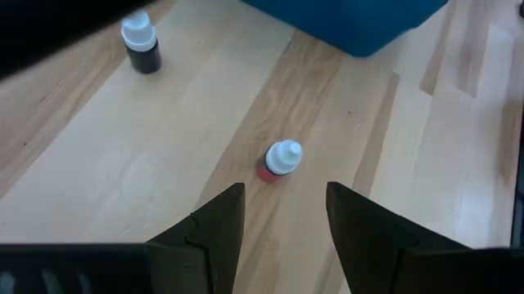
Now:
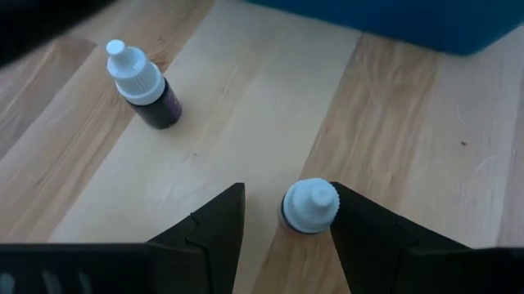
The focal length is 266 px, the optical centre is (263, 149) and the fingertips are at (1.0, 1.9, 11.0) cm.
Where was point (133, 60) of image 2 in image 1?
[140, 19]
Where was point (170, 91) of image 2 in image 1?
[158, 46]
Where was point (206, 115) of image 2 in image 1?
[179, 71]
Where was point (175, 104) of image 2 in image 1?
[159, 57]
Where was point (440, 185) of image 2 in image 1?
[331, 136]
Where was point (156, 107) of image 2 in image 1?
[145, 55]
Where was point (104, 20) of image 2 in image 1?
out of view
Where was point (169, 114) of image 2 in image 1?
[154, 62]
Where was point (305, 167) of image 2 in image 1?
[247, 114]
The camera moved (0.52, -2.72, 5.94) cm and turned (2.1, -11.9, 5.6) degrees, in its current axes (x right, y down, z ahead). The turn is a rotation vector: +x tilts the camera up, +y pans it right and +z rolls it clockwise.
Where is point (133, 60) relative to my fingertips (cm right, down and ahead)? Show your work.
Match in image 1: (140, 19)
Lens distortion: small
Corrected for the turn = (140, 19) rotated by (-2.1, 11.9, -5.6) degrees = (193, 49)
Shift in x = 193 − 133 = 60 px
Pixels from centre = 193 − 263 = -70 px
Depth = (focal length × move right − pixels from centre × move ahead) / shift = (266 × 0.52 − (-70) × 5.94) / 60 = (138.32 − (-415.8)) / 60 = 554.12 / 60 = 9.2 cm
Right of the camera = (x − centre x) × depth / focal length = (133 − 263) × 9.2 / 266 = -4.5 cm
Down from the camera = (y − centre y) × depth / focal length = (60 − 149) × 9.2 / 266 = -3.1 cm
Offset = (right, down, depth) − fingertips = (-4.5, -3.1, 9.2) − (1.0, 1.9, 11.0) = (-5.5, -5.0, -1.8) cm
If I closed now, would that point be between the fingertips? no
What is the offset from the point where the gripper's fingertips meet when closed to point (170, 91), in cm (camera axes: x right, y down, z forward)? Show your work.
Match in image 1: (158, 46)
Lens distortion: small
Corrected for the turn = (158, 46) rotated by (-2.1, 11.9, -5.6) degrees = (210, 70)
Shift in x = 210 − 170 = 40 px
Pixels from centre = 210 − 263 = -53 px
Depth = (focal length × move right − pixels from centre × move ahead) / shift = (266 × 0.52 − (-53) × 5.94) / 40 = (138.32 − (-314.82)) / 40 = 453.14 / 40 = 11.3 cm
Right of the camera = (x − centre x) × depth / focal length = (170 − 263) × 11.3 / 266 = -4.0 cm
Down from the camera = (y − centre y) × depth / focal length = (91 − 149) × 11.3 / 266 = -2.5 cm
Offset = (right, down, depth) − fingertips = (-4.0, -2.5, 11.3) − (1.0, 1.9, 11.0) = (-5.0, -4.4, 0.3) cm
If I closed now, would that point be between the fingertips? no
